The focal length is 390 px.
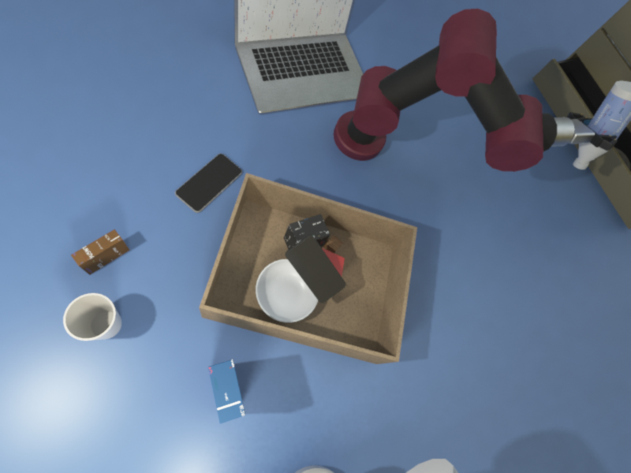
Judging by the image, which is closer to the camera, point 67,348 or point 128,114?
point 67,348

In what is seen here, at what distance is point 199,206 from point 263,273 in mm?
221

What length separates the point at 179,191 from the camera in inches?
35.80

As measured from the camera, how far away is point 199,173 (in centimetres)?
93.6

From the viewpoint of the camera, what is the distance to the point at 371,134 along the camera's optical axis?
3.168 ft

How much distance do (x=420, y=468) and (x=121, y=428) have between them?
21.77 inches

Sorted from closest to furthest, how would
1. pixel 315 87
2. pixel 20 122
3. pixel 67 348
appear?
pixel 67 348 < pixel 20 122 < pixel 315 87

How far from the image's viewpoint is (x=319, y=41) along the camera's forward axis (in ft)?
3.82

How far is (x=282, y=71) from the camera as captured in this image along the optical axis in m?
1.09

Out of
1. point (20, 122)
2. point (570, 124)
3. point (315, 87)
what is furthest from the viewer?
point (315, 87)

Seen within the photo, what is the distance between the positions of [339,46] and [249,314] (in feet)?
2.73

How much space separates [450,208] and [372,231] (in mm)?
276

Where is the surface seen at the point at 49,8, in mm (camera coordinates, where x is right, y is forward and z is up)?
(-686, 1009, 589)

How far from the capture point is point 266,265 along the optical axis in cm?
90.1

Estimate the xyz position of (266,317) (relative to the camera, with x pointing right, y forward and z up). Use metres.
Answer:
(-0.107, 0.861, -0.178)

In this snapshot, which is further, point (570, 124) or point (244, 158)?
point (244, 158)

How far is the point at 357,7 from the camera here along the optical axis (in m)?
1.27

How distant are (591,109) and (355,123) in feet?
3.12

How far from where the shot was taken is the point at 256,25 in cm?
106.1

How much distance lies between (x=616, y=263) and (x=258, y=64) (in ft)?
3.86

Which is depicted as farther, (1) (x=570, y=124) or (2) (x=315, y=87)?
(2) (x=315, y=87)

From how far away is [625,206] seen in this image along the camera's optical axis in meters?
1.17

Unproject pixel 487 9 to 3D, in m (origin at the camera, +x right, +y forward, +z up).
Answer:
(0.623, 1.415, 0.822)
